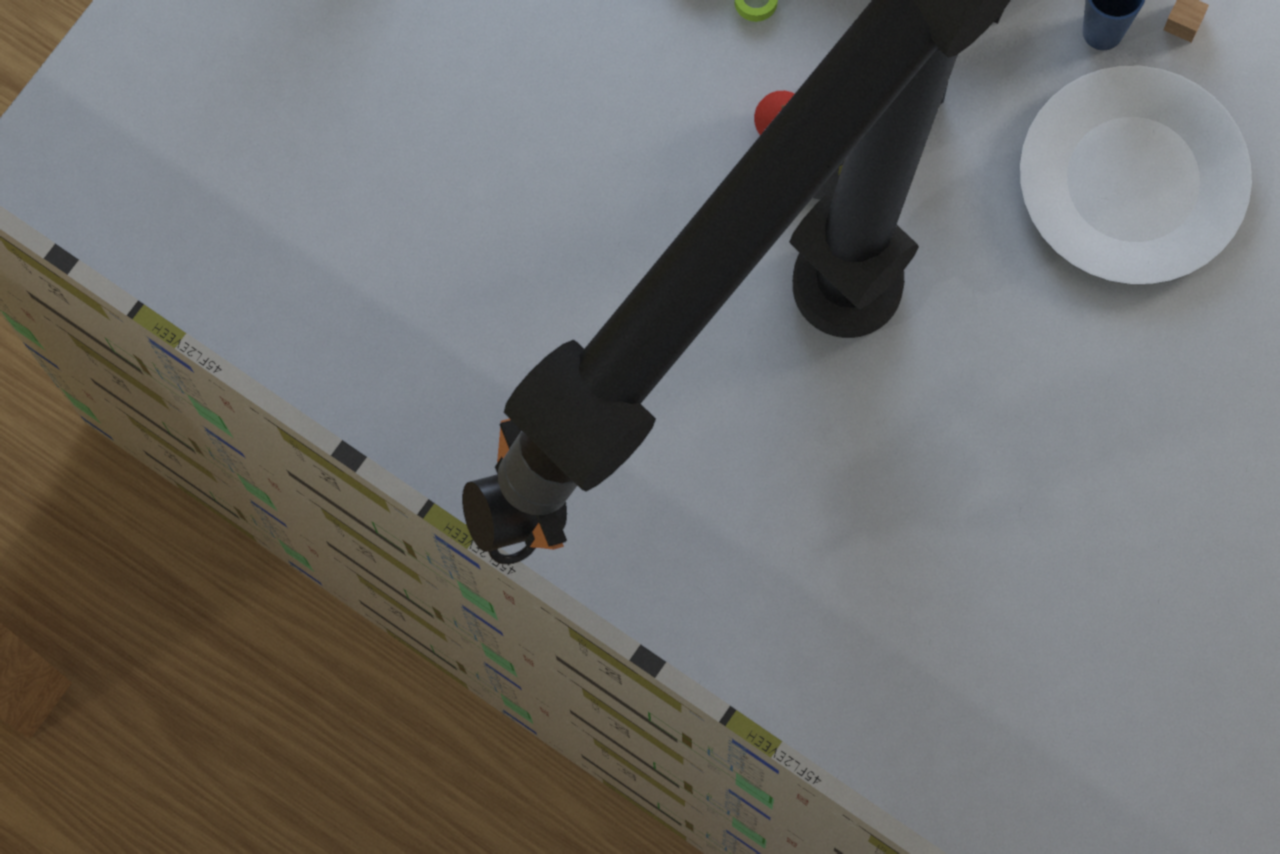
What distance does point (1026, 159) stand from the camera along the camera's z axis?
331.1 centimetres

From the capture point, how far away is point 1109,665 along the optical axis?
3.188 m

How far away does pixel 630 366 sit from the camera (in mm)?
2638

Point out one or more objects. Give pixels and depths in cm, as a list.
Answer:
- plate [1135, 174]: 332.2 cm

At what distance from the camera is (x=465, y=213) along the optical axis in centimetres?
333.0

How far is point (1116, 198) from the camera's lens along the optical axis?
3.315m

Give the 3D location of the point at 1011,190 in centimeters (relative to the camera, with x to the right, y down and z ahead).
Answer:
(41.1, -26.1, 332.4)

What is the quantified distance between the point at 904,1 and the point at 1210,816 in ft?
3.385

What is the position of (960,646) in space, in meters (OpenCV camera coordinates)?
(0.341, 0.233, 3.197)

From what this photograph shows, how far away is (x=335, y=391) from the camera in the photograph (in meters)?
3.281

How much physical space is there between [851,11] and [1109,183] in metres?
0.349

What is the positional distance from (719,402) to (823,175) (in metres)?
0.689

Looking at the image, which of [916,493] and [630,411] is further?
[916,493]

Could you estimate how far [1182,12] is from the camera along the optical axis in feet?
10.945

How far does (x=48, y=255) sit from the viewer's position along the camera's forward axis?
307.0cm

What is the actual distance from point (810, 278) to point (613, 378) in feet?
2.200

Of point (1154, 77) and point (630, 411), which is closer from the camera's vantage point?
point (630, 411)
